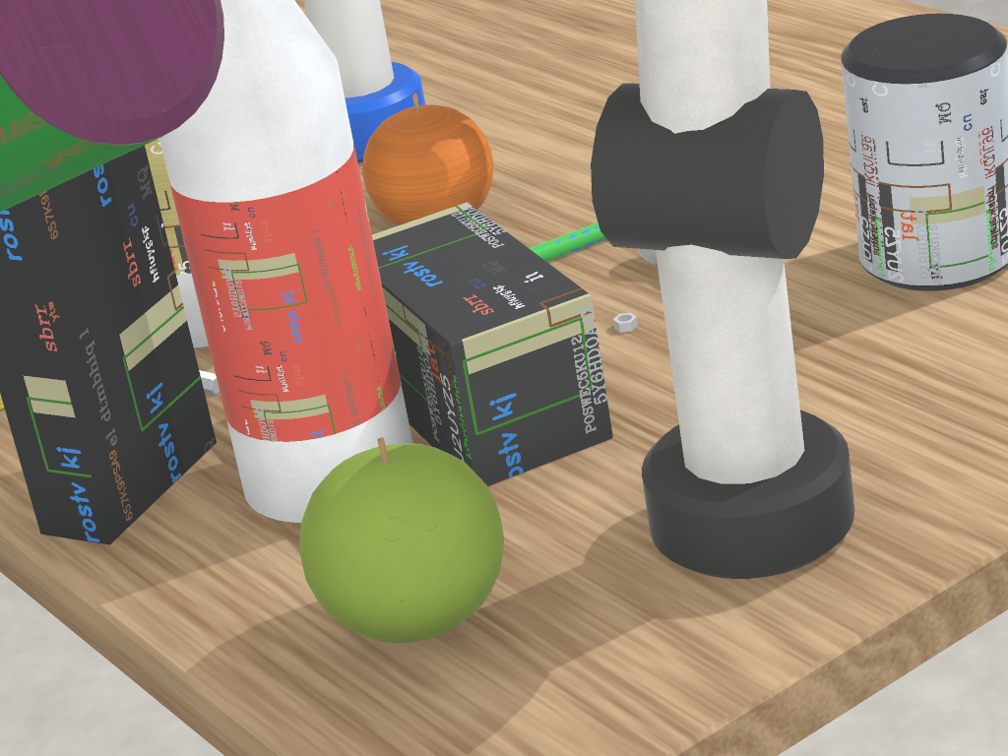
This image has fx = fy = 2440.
(1) I'd like to know the distance between the nut at pixel 625,322 and the box at pixel 490,345. (in centimeters) No need to be exact.
Solution: The 3D distance between the nut at pixel 625,322 and the box at pixel 490,345 comes to 14 cm.
(2) How far does the camera sit from the nut at pixel 625,322 (centimeters)? No need to be exact.
Solution: Looking through the camera, the nut at pixel 625,322 is about 113 cm away.
(3) In this picture, how far from the camera is the box at pixel 490,345 (centimeters)? No need to be exact.
Solution: The distance between the camera and the box at pixel 490,345 comes out to 101 cm.
